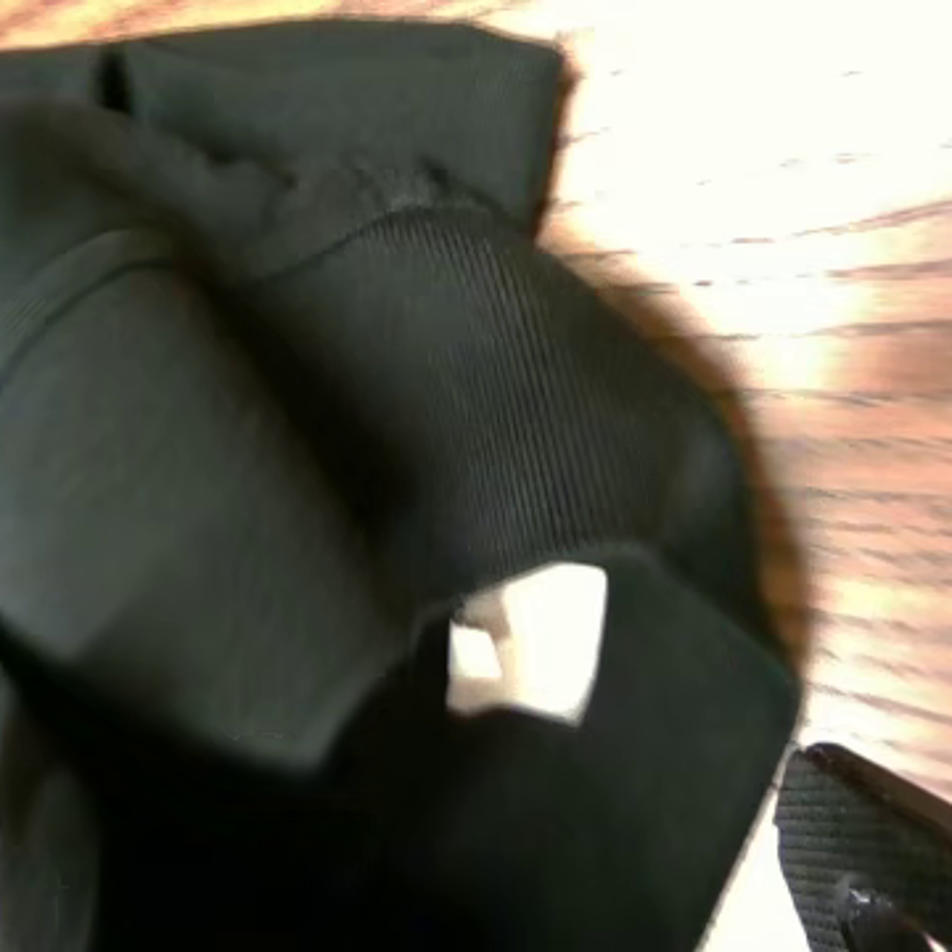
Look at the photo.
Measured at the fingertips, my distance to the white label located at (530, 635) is 7.9 cm.
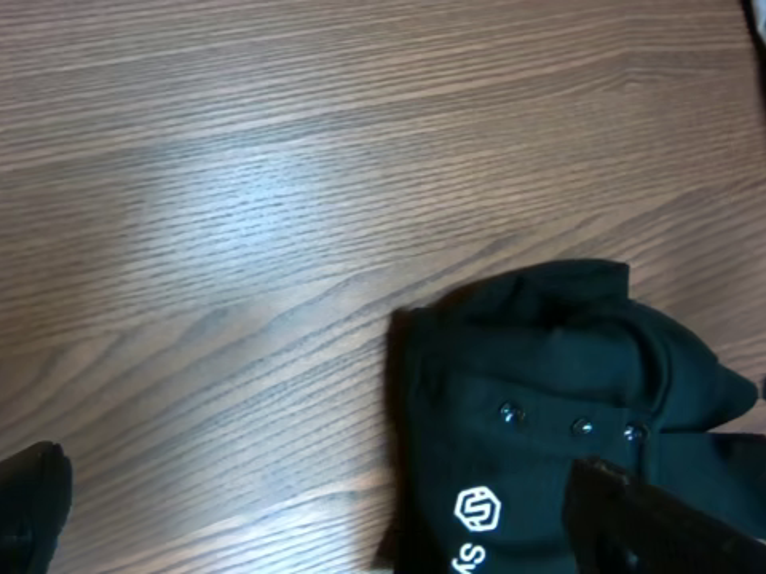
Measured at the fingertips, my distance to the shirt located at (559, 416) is 19.7 cm.
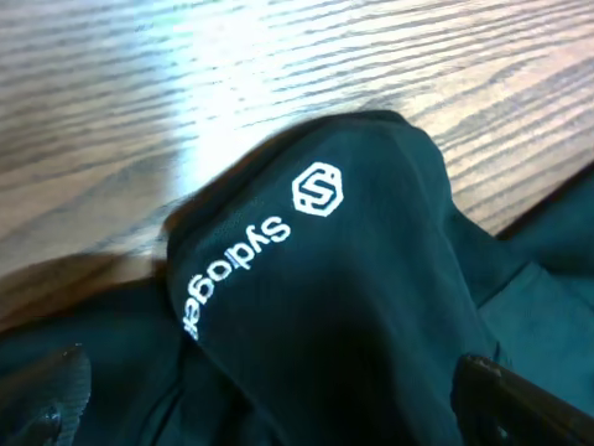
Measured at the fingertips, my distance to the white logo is 6.4 cm.
